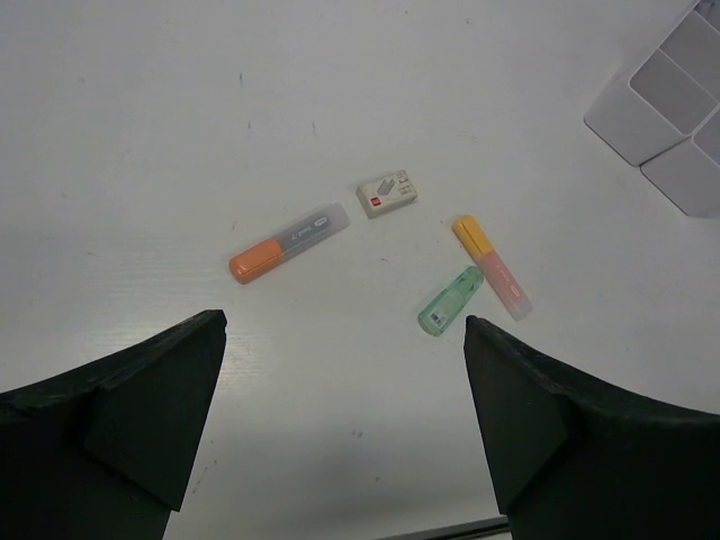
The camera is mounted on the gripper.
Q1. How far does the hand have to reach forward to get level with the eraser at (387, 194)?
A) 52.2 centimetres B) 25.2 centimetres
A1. B)

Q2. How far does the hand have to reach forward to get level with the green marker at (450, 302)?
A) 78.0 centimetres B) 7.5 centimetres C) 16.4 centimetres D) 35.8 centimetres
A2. C)

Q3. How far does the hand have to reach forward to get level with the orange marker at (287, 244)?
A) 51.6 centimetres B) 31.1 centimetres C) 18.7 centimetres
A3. C)

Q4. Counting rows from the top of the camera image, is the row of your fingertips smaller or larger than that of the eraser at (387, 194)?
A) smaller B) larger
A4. B)

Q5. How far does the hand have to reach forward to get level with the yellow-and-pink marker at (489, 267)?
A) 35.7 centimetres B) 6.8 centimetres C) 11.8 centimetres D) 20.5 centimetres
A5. D)

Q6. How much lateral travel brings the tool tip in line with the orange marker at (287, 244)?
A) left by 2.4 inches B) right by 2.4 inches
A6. A)

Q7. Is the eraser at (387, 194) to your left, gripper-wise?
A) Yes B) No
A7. B)

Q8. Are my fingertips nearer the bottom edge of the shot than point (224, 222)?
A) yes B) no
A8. A)

